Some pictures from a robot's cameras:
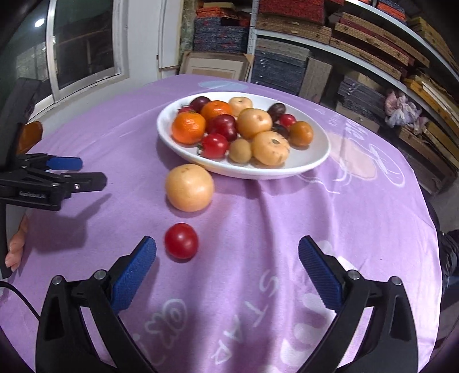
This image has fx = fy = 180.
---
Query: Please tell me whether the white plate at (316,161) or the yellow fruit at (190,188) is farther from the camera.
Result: white plate
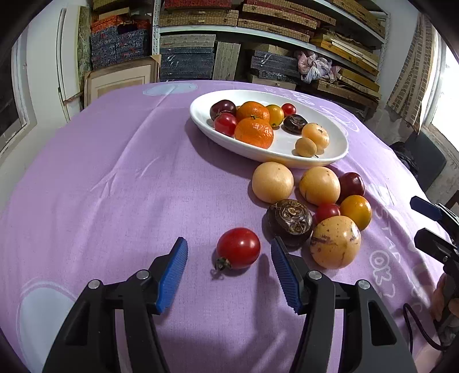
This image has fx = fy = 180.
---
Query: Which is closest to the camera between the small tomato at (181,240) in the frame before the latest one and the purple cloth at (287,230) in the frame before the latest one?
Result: small tomato
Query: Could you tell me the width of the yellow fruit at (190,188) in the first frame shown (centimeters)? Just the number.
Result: 4.5
